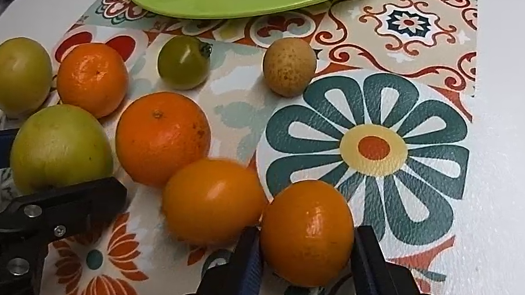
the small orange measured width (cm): 2.9
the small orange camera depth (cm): 10.4
